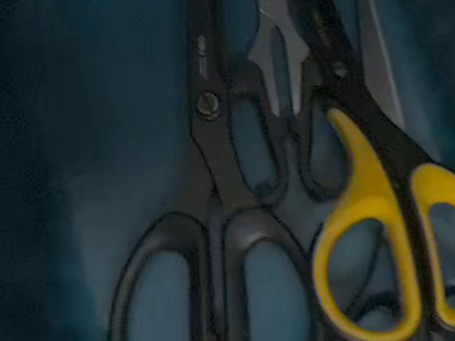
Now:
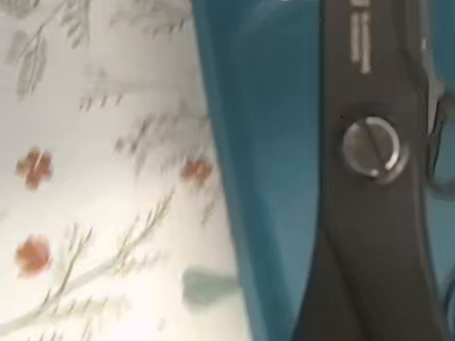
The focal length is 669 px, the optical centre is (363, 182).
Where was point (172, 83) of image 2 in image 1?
out of view
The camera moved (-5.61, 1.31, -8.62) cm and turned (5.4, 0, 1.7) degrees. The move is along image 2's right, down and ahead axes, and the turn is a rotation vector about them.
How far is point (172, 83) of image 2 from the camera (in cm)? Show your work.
Same point in image 1: out of view, so can't triangulate
Depth ≈ 33.3 cm
